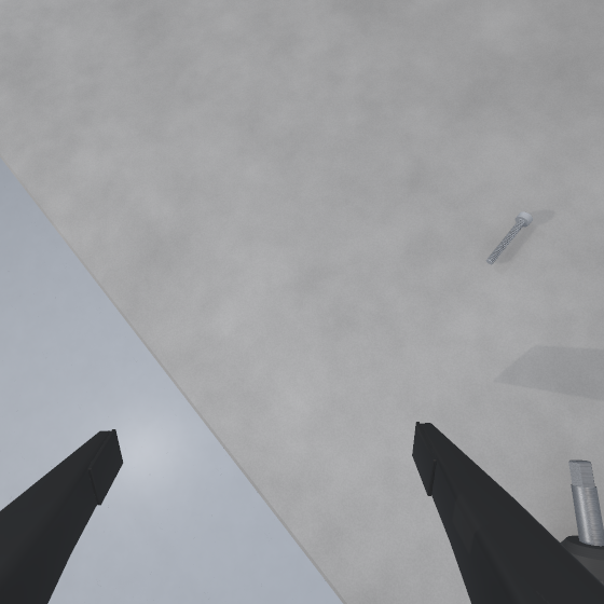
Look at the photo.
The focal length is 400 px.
The distance between the lens and the bolt at (520,223) is 21 cm.
Between the screwdriver at (587,520) and the spot at pixel (51,91), the one closer to the camera is the screwdriver at (587,520).
The spot at pixel (273,105) lies at a distance from the bolt at (520,223) of about 17 cm.
The camera's distance to the spot at pixel (166,181) comes out to 25 cm.
The Euclidean distance from the spot at pixel (51,91) to the spot at pixel (186,425) measures 97 cm.
The estimated depth of the spot at pixel (564,306) from the camera is 20 cm.
